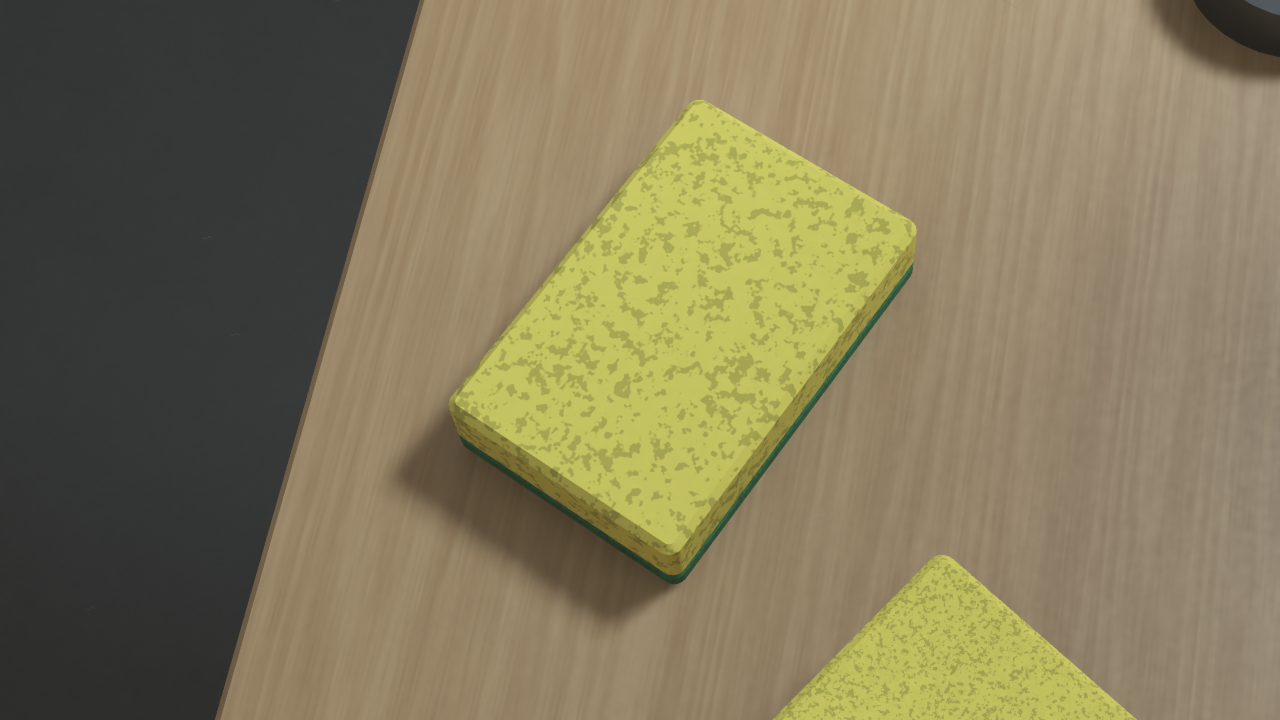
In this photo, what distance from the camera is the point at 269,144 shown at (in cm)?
161.1

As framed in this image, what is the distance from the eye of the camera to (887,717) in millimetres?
478

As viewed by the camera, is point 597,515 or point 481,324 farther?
point 481,324

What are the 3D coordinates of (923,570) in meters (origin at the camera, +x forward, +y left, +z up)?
(0.493, -0.065, -0.049)

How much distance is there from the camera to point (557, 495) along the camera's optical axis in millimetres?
536

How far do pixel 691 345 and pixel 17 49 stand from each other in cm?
125.5

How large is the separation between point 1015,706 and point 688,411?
11.0cm

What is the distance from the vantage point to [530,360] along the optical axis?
1.767ft

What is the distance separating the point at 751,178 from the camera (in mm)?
556

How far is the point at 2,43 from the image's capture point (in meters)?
1.667

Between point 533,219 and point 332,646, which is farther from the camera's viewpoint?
point 533,219

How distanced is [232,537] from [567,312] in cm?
98.3

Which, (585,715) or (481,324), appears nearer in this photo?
(585,715)

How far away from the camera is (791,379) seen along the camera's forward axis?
1.743 feet

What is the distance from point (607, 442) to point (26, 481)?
1.072 meters

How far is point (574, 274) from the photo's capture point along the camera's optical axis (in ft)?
1.797

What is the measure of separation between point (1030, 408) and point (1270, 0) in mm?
131

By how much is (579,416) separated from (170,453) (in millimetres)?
1030

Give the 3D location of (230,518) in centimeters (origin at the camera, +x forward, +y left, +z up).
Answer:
(148.6, 28.5, -11.0)

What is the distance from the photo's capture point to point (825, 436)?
21.70 inches

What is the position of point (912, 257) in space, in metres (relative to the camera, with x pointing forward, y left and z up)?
(0.558, -0.071, 0.027)
